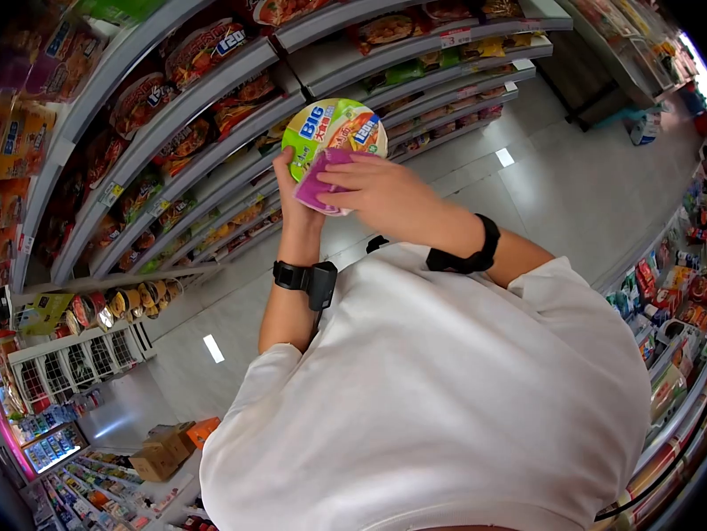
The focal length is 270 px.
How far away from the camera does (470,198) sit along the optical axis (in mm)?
1312

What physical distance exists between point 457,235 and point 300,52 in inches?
19.72

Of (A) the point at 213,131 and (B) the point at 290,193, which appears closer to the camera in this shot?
(B) the point at 290,193

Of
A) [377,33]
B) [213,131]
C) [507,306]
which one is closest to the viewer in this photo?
[507,306]

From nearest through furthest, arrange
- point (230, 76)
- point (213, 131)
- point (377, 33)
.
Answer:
point (230, 76)
point (377, 33)
point (213, 131)

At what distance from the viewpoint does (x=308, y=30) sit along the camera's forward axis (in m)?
0.292

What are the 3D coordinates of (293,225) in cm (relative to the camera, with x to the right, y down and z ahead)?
(-8.3, -5.6, 36.5)

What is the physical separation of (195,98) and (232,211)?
568 mm

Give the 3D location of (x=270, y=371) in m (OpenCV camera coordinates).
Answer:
(-0.108, 0.139, 0.324)

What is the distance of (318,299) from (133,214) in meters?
0.537

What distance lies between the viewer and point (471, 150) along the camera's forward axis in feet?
4.107

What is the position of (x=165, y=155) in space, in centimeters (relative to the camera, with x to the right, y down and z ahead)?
(-38.5, -23.0, 42.8)

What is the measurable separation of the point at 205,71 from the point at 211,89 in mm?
39

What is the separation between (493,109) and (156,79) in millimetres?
1287

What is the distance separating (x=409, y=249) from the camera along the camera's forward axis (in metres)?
0.426

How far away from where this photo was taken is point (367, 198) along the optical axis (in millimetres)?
298

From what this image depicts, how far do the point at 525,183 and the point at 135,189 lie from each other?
5.461 feet

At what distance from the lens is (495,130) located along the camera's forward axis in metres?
1.202

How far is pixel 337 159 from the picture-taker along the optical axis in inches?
12.84

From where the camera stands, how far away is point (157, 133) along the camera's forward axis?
0.334m

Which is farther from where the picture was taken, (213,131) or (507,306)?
(213,131)

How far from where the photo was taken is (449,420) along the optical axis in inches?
6.26
